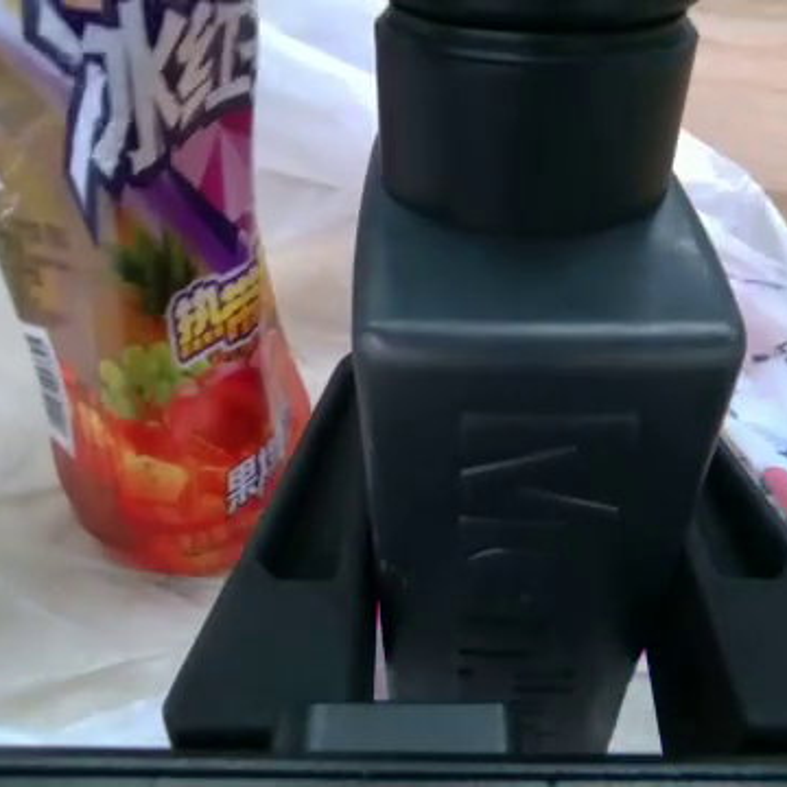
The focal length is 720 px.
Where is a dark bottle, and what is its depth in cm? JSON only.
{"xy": [549, 318], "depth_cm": 6.2}
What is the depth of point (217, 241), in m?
0.142
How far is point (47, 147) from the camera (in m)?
0.119
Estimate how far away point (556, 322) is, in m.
0.062
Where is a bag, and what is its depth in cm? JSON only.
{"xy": [92, 90], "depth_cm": 11.4}
